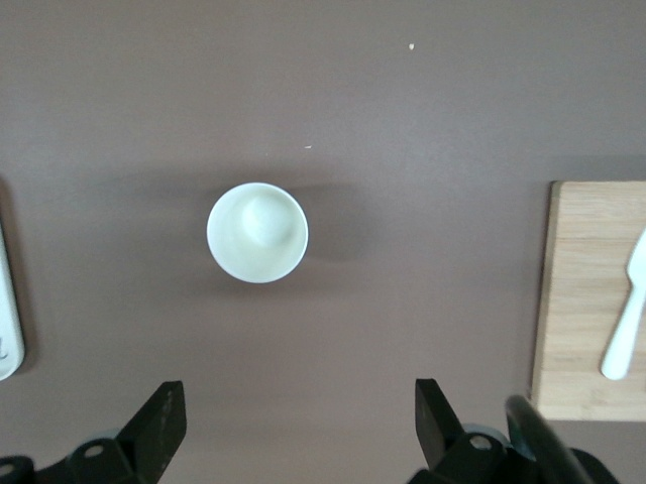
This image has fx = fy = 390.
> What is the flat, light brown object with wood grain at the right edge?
A wooden cutting board
> Could you estimate how far the spot at pixel (590, 92) is from the camera, in centimetres?
34.7
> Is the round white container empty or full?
It looks empty
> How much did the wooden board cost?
Can't tell from the photo
> For this image, determine the depth of the spot at pixel (390, 40). Answer in centimetres.
34.3
